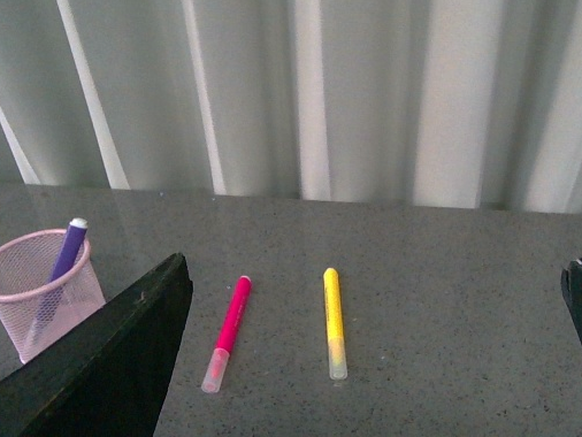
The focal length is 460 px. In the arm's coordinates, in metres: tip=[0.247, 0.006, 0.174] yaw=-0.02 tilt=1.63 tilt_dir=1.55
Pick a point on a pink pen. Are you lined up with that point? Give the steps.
Pink pen: pixel (228, 332)
Where the gripper would land, going straight down: below the image
Offset right in the image ≈ -0.115 m
Offset up in the image ≈ 0.237 m
Image right, in the arm's axes = (cos(yaw), sin(yaw)) = (cos(-0.02), sin(-0.02)) = (1.000, -0.020)
Image up, in the arm's axes = (-sin(yaw), cos(yaw)) = (0.020, 1.000)
Move = offset right × image right + offset up × image up = -0.115 × (1.000, -0.020) + 0.237 × (0.020, 1.000) = (-0.110, 0.239) m
Goal = tip + move = (0.247, 0.006) + (-0.110, 0.239) = (0.137, 0.245) m
Length of the move = √((-0.110)² + 0.239²) = 0.263 m
Lined up (within 0.02 m)? 0.263 ≥ 0.02, so no
